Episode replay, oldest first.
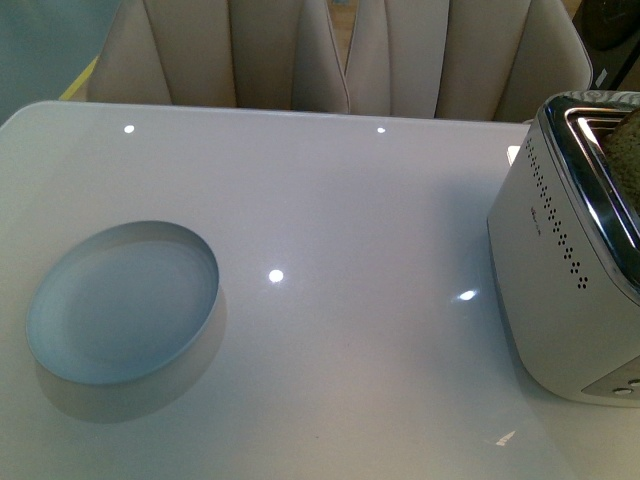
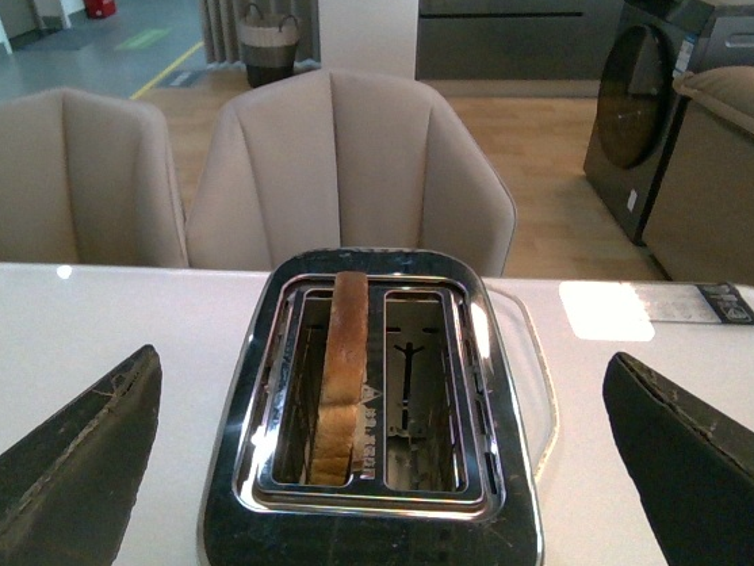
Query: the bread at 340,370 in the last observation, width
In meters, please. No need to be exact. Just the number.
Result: 0.02
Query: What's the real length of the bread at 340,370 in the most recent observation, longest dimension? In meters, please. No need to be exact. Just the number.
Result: 0.11
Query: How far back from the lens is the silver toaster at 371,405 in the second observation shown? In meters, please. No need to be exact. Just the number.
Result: 0.28
